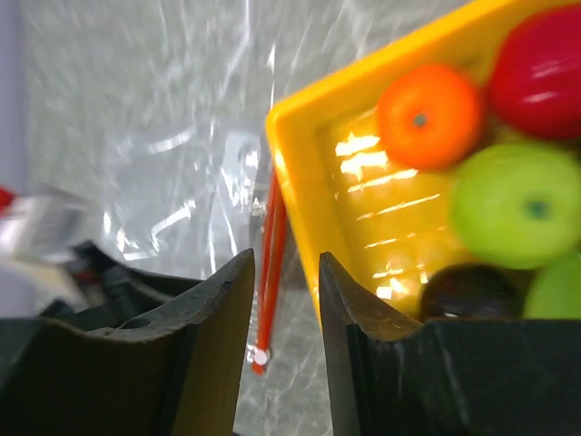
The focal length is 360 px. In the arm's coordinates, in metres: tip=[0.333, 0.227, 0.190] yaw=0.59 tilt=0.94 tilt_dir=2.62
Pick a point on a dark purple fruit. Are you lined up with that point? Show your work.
Dark purple fruit: at (477, 291)
Where the gripper would land if lowered vertically: (401, 226)
Offset right in the picture ≈ 0.062 m
Offset up in the picture ≈ -0.035 m
Picture right, in the arm's axes = (cos(yaw), sin(yaw)) = (cos(0.59), sin(0.59)) = (0.831, 0.556)
Picture up, in the arm's axes = (-sin(yaw), cos(yaw)) = (-0.556, 0.831)
Move = offset right · picture right + offset up · picture up = 0.062 · (0.831, 0.556) + (-0.035) · (-0.556, 0.831) = (0.071, 0.005) m
Goal = tip + move = (0.333, 0.227) + (0.071, 0.005) = (0.404, 0.232) m
Distance to move = √(0.071² + 0.005²) = 0.071 m
Lined up (within 0.02 m)? 0.071 ≥ 0.02, so no
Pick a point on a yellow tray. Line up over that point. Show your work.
Yellow tray: at (366, 209)
Where the gripper would land if lowered vertically: (401, 226)
Offset right in the picture ≈ -0.031 m
Offset up in the picture ≈ 0.013 m
Picture right, in the arm's axes = (cos(yaw), sin(yaw)) = (cos(0.59), sin(0.59)) = (0.831, 0.556)
Picture up, in the arm's axes = (-sin(yaw), cos(yaw)) = (-0.556, 0.831)
Move = offset right · picture right + offset up · picture up = -0.031 · (0.831, 0.556) + 0.013 · (-0.556, 0.831) = (-0.033, -0.006) m
Goal = tip + move = (0.333, 0.227) + (-0.033, -0.006) = (0.300, 0.221) m
Distance to move = √((-0.033)² + (-0.006)²) = 0.034 m
Lined up already (within 0.02 m)? 0.034 ≥ 0.02, so no
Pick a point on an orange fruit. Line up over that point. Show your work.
Orange fruit: at (430, 111)
Where the gripper would land if lowered vertically: (401, 226)
Offset right in the picture ≈ 0.032 m
Offset up in the picture ≈ 0.081 m
Picture right, in the arm's axes = (cos(yaw), sin(yaw)) = (cos(0.59), sin(0.59)) = (0.831, 0.556)
Picture up, in the arm's axes = (-sin(yaw), cos(yaw)) = (-0.556, 0.831)
Move = offset right · picture right + offset up · picture up = 0.032 · (0.831, 0.556) + 0.081 · (-0.556, 0.831) = (-0.018, 0.085) m
Goal = tip + move = (0.333, 0.227) + (-0.018, 0.085) = (0.315, 0.312) m
Distance to move = √((-0.018)² + 0.085²) = 0.087 m
Lined up already (within 0.02 m)? 0.087 ≥ 0.02, so no
